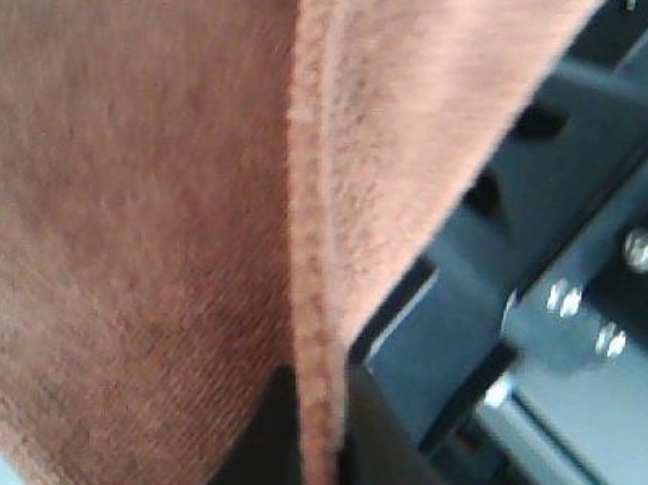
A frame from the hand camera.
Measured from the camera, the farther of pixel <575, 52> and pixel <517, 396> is pixel <517, 396>.
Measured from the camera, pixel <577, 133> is 26.2 centimeters away.
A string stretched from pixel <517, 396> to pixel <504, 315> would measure 14.9 centimeters.
